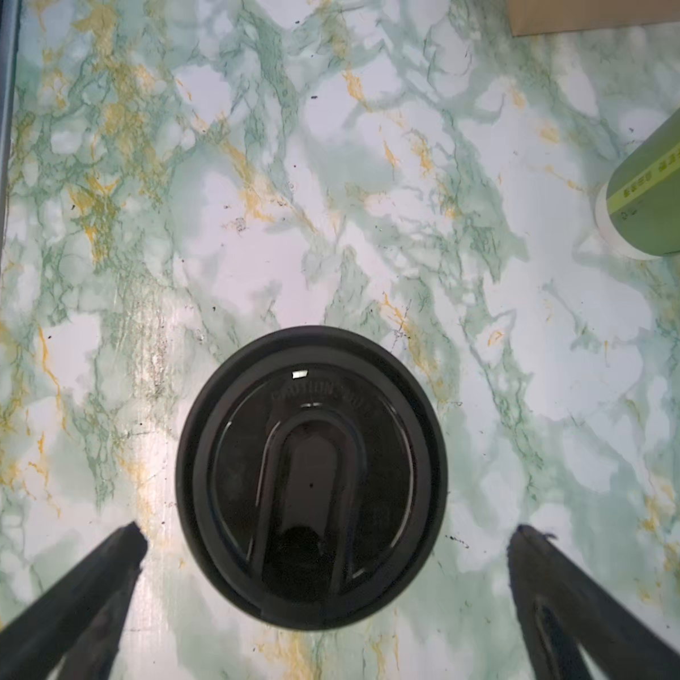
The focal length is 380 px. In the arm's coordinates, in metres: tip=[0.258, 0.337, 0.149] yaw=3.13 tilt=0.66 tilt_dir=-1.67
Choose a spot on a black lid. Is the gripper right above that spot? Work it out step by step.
Black lid: at (311, 454)
Going straight down, the gripper lands at: (311, 532)
Error right in the image ≈ 0.000 m
Error up in the image ≈ 0.020 m
Image right, in the arm's axes = (cos(yaw), sin(yaw)) = (cos(3.13), sin(3.13)) = (-1.000, 0.012)
Image up, in the arm's axes = (-sin(yaw), cos(yaw)) = (-0.012, -1.000)
Move = error right · image right + error up · image up = 0.000 · (-1.000, 0.012) + 0.020 · (-0.012, -1.000) = (0.000, -0.020) m
Target = tip + move = (0.258, 0.337) + (0.000, -0.020) = (0.258, 0.317) m
Length of the move = √(0.000² + (-0.020)²) = 0.02000 m
Lined up (within 0.02 m)? 0.02000 ≥ 0.02, so no
